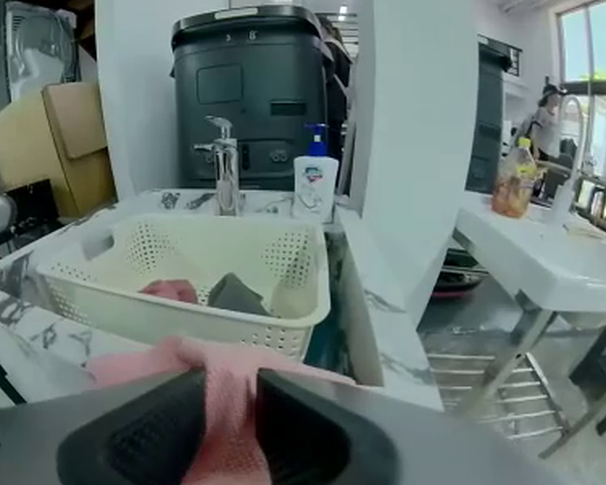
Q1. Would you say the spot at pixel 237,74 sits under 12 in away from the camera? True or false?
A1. false

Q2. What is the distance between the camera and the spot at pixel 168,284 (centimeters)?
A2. 35.4 cm

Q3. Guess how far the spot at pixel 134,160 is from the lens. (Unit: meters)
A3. 0.738 m

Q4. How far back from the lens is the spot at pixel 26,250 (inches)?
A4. 7.3 in

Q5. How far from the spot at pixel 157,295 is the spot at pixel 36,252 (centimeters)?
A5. 19.5 cm

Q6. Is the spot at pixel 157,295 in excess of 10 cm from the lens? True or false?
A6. true

